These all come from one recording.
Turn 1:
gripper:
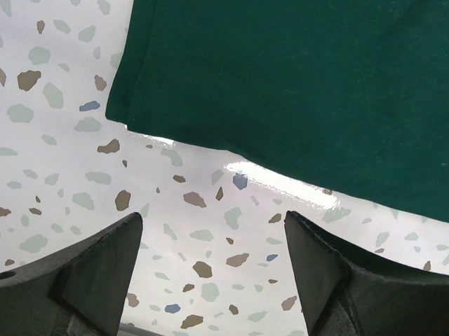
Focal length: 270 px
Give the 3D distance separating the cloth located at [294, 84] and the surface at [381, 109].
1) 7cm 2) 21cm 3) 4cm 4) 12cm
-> 1) 7cm
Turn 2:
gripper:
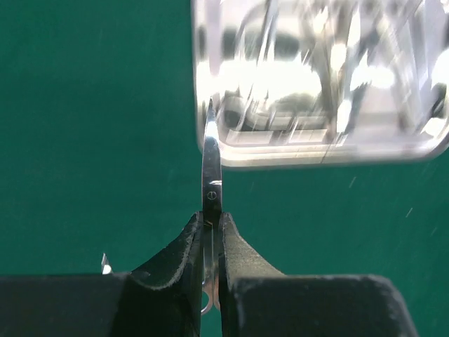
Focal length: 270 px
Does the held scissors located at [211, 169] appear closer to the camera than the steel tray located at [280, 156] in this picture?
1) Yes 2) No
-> 1) Yes
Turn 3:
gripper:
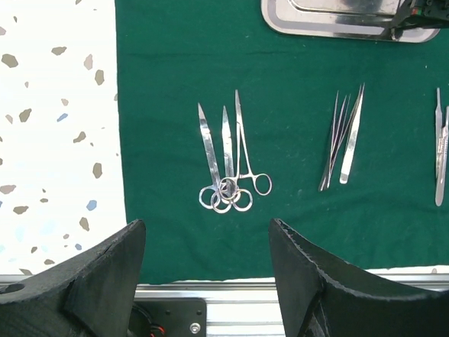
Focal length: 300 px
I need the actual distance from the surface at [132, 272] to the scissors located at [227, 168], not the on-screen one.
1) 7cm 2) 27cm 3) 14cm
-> 2) 27cm
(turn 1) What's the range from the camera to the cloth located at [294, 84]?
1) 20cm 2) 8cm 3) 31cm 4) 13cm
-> 1) 20cm
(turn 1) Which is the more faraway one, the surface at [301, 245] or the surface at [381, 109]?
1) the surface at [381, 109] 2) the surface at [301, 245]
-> 1) the surface at [381, 109]
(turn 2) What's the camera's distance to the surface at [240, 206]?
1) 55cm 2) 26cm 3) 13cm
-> 2) 26cm
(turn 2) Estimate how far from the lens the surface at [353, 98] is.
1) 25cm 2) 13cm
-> 1) 25cm
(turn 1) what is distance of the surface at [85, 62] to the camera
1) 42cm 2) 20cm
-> 2) 20cm
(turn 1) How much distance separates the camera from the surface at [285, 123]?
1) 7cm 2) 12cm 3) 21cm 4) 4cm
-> 3) 21cm
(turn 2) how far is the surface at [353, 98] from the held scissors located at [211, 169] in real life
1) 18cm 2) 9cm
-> 1) 18cm
